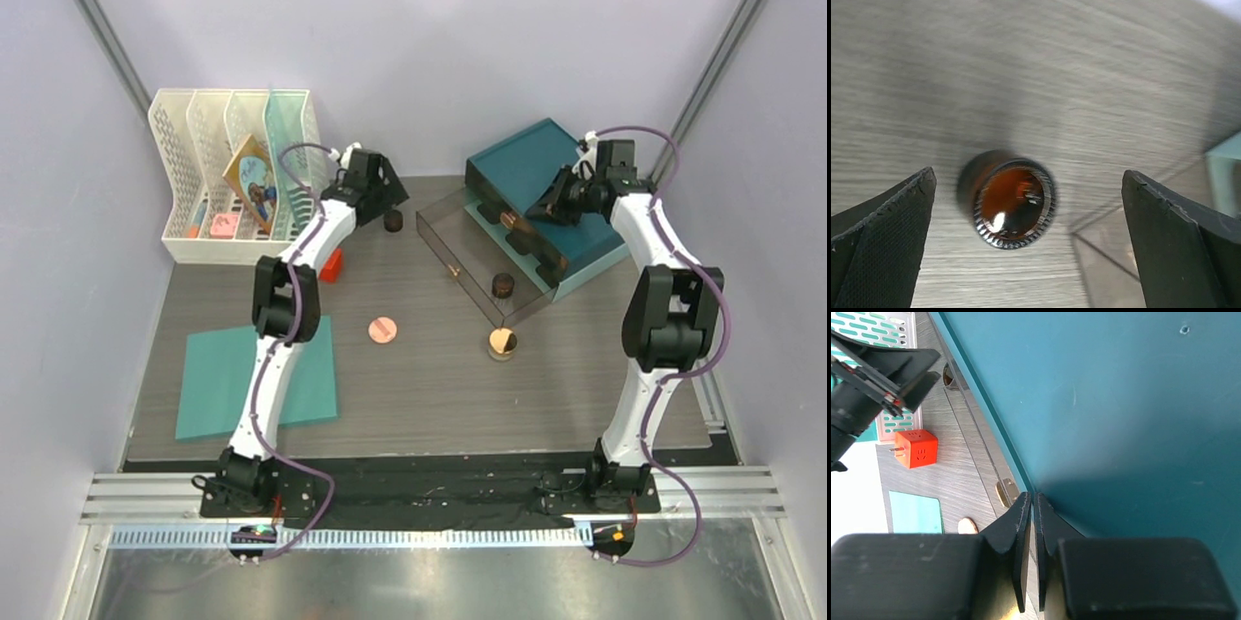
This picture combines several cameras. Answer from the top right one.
depth of the table at (889, 27)
Use cm. Use a full sentence. The range from the camera to the table at (889, 27) is 16.0 centimetres.
In this picture, how far from the camera is point (972, 10) (cm)? Use a full sentence. The range from the camera to point (972, 10) is 17.6 centimetres.
How much more distant from the viewpoint is point (1027, 251) than point (881, 293) (cm)? Use a full sentence. Relative to point (881, 293), point (1027, 251) is further back by 11.3 centimetres.
How far away from the viewer does the dark brown round jar at (1008, 199) sit (cm)? Use a full sentence. The dark brown round jar at (1008, 199) has a depth from the camera of 18.4 centimetres.
I need to know: is point (1114, 157) nearer the camera than point (1025, 75) is? Nope
